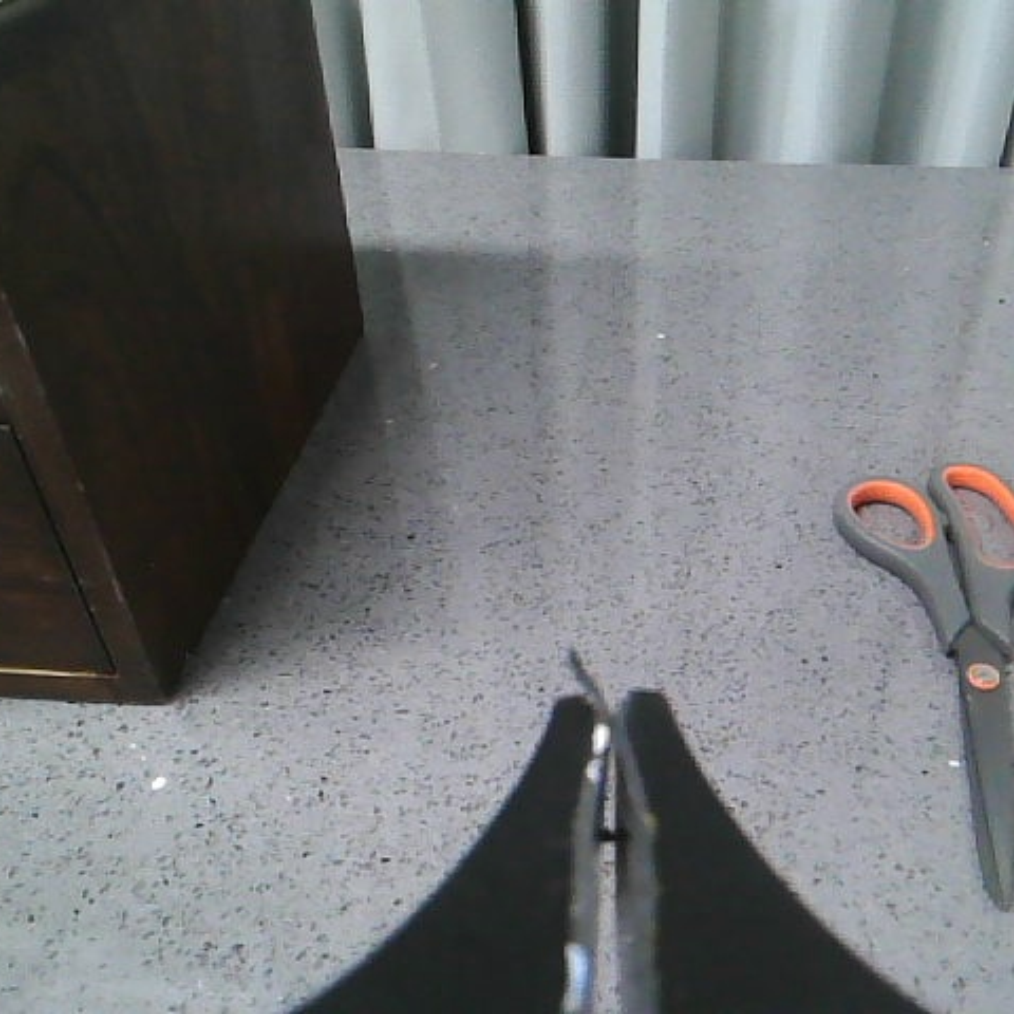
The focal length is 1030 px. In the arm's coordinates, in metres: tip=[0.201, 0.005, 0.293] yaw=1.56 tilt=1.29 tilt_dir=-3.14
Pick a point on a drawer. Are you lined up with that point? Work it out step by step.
Drawer: at (11, 611)
Spot straight below the gripper: below the picture
Error right in the picture ≈ -0.194 m
Error up in the picture ≈ 0.165 m
Picture right, in the arm's axes = (cos(yaw), sin(yaw)) = (cos(1.56), sin(1.56)) = (0.011, 1.000)
Picture up, in the arm's axes = (-sin(yaw), cos(yaw)) = (-1.000, 0.011)
Move = error right * picture right + error up * picture up = -0.194 * (0.011, 1.000) + 0.165 * (-1.000, 0.011) = (-0.167, -0.192) m
Target = tip + move = (0.201, 0.005) + (-0.167, -0.192) = (0.034, -0.187) m
Distance to move = sqrt((-0.167)^2 + (-0.192)^2) = 0.254 m
Lined up (within 0.02 m)? 0.254 >= 0.02, so no
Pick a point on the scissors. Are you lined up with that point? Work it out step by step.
Scissors: at (970, 590)
Spot straight below the gripper: below the picture
Error right in the picture ≈ 0.122 m
Error up in the picture ≈ 0.206 m
Picture right, in the arm's axes = (cos(yaw), sin(yaw)) = (cos(1.56), sin(1.56)) = (0.011, 1.000)
Picture up, in the arm's axes = (-sin(yaw), cos(yaw)) = (-1.000, 0.011)
Move = error right * picture right + error up * picture up = 0.122 * (0.011, 1.000) + 0.206 * (-1.000, 0.011) = (-0.205, 0.124) m
Target = tip + move = (0.201, 0.005) + (-0.205, 0.124) = (-0.004, 0.129) m
Distance to move = sqrt((-0.205)^2 + 0.124^2) = 0.240 m
Lined up (within 0.02 m)? 0.240 >= 0.02, so no
